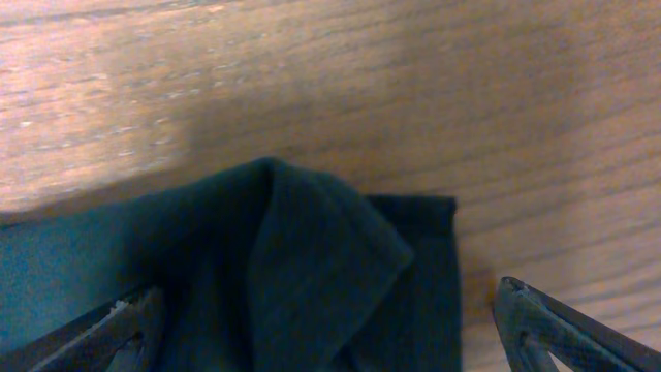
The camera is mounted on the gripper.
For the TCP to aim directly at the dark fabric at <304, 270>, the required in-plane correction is 0.01 m left and 0.01 m up.
